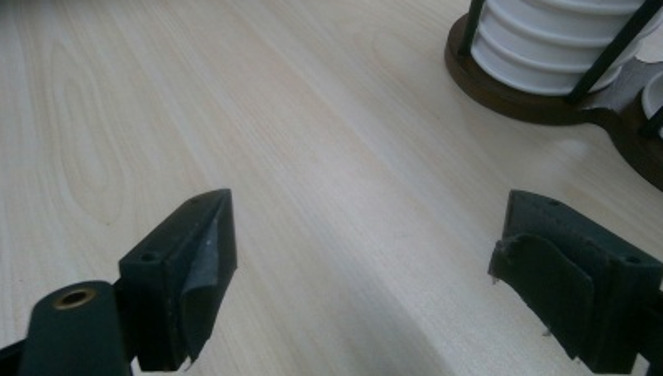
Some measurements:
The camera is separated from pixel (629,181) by 17.6 cm.
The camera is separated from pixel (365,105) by 21.1 cm.
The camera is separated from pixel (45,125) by 20.9 cm.
